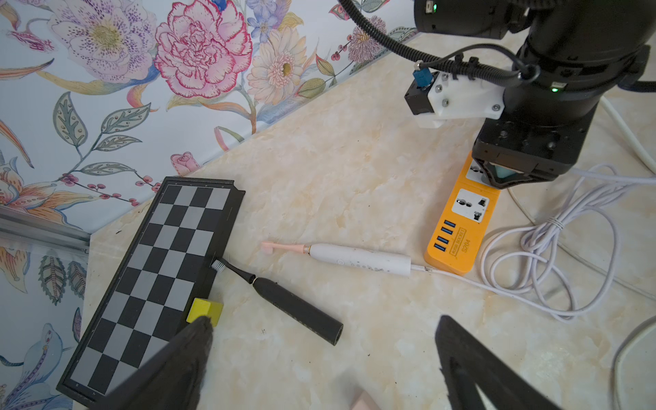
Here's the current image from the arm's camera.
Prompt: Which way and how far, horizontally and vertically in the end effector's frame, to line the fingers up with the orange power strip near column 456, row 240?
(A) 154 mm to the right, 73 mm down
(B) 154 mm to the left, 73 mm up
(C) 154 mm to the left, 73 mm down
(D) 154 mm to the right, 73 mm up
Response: (A)

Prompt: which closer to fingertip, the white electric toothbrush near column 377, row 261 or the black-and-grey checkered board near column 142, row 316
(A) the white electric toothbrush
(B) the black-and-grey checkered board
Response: (A)

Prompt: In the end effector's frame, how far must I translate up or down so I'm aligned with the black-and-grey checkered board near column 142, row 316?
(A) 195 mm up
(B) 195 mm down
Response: (B)

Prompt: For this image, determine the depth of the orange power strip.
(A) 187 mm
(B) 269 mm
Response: (B)

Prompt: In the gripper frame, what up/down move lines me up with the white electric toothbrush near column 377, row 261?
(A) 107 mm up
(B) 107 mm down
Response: (B)

